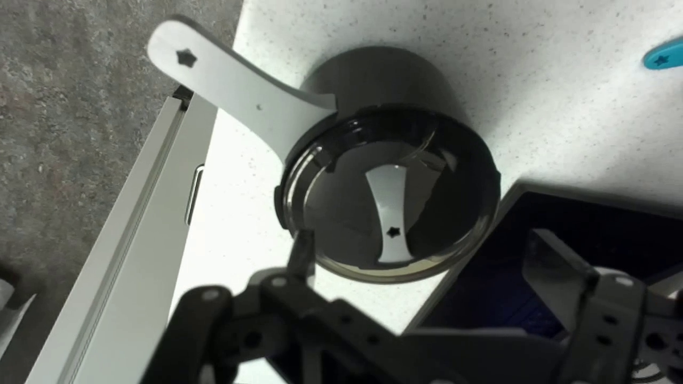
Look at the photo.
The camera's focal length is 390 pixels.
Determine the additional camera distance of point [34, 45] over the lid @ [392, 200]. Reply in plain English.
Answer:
That's about 31.6 in.
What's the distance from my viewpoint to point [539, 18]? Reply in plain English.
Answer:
About 8.9 in.
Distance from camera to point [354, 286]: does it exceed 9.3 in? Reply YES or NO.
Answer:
YES.
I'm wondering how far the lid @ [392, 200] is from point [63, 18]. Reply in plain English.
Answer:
About 44.4 in.
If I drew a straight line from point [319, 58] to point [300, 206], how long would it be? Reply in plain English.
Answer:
Estimated: 3.7 in.
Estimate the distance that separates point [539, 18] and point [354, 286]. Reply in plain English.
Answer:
That's roughly 11.4 in.
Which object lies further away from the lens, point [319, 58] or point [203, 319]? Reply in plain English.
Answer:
Point [319, 58] is the more distant one.
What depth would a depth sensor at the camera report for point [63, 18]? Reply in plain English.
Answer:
37.8 in.
